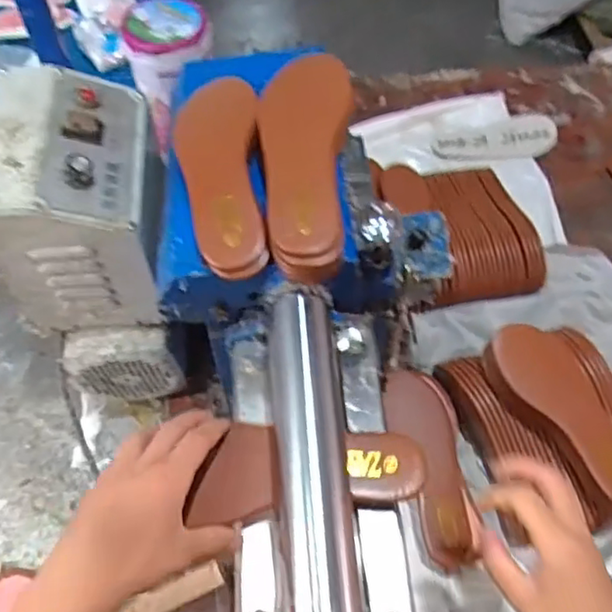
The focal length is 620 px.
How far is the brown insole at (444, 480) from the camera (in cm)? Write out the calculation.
Endpoints: (404, 370), (468, 564)
True size ≈ 23.8 cm
Apparent size = √((468 - 404)² + (564 - 370)²) = 204 px
Depth = focal length × true size / apparent size = 620 × 23.8 / 204 = 72.3 cm
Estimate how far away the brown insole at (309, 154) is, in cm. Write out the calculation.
Endpoints: (305, 57), (305, 283)
True size ≈ 19.8 cm
Apparent size = 283 - 57 = 226 px
Depth = focal length × true size / apparent size = 620 × 19.8 / 226 = 54.3 cm
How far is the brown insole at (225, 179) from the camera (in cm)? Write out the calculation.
Endpoints: (213, 81), (227, 279)
True size ≈ 17.6 cm
Apparent size = √((227 - 213)² + (279 - 81)²) = 198 px
Depth = focal length × true size / apparent size = 620 × 17.6 / 198 = 55.1 cm
